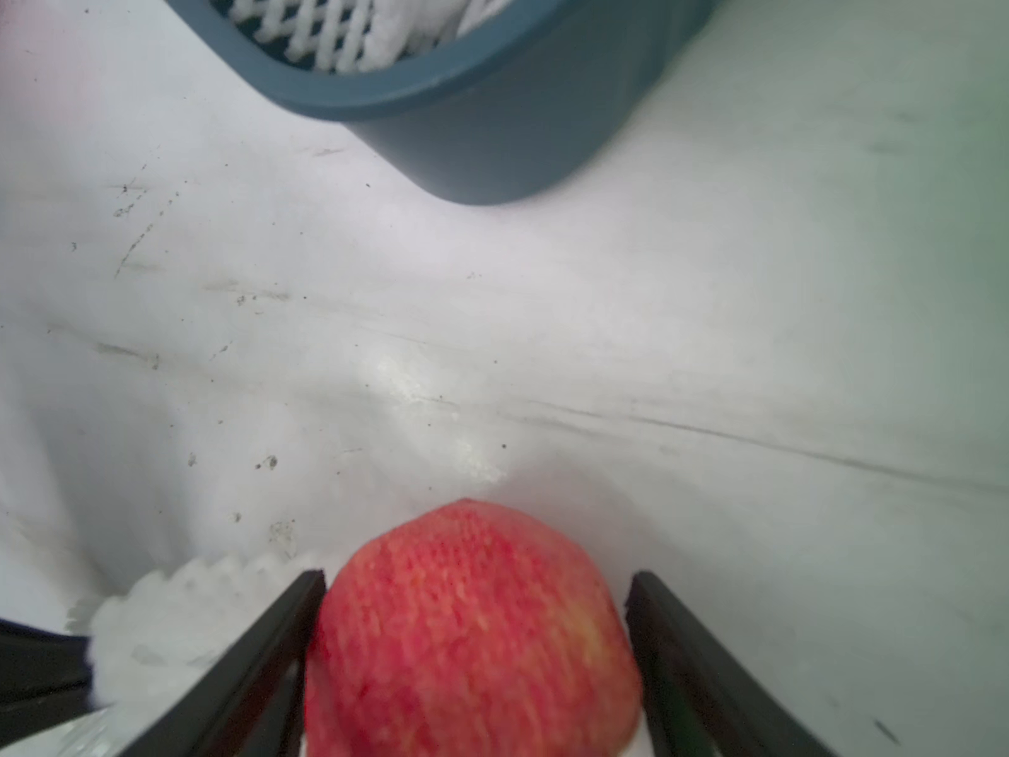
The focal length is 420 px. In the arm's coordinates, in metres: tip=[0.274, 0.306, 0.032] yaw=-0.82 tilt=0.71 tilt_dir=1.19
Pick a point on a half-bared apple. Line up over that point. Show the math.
Half-bared apple: at (474, 649)
Where the gripper would land: (479, 605)
Offset right in the picture ≈ 0.008 m
Offset up in the picture ≈ 0.002 m
Picture right, in the arm's axes = (cos(yaw), sin(yaw)) = (cos(-0.82), sin(-0.82)) = (0.682, -0.731)
Picture up, in the arm's axes = (-sin(yaw), cos(yaw)) = (0.731, 0.682)
Move = offset right × picture right + offset up × picture up = 0.008 × (0.682, -0.731) + 0.002 × (0.731, 0.682) = (0.007, -0.004) m
New position = tip + move = (0.274, 0.306) + (0.007, -0.004) = (0.281, 0.302) m
Distance to move = √(0.007² + (-0.004)²) = 0.008 m
Lined up before moving (within 0.02 m)? 0.008 < 0.02, so yes
